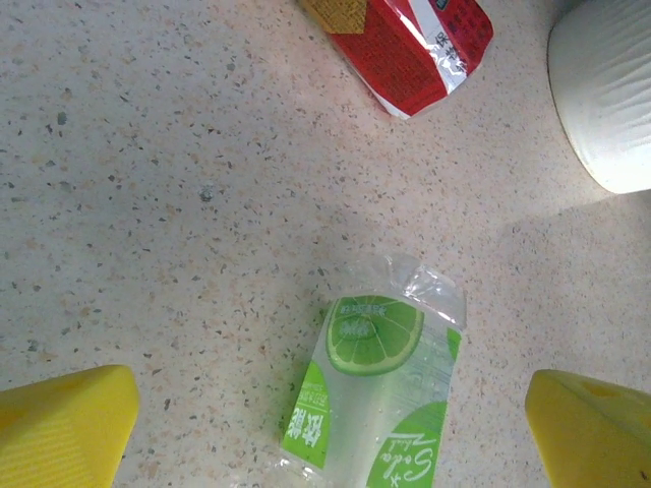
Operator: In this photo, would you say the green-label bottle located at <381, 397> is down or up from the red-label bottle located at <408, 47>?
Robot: Down.
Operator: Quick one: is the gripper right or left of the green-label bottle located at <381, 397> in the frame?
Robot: Left.
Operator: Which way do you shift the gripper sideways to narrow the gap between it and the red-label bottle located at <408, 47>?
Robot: Right.
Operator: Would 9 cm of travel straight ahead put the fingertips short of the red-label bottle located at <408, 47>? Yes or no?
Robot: Yes.
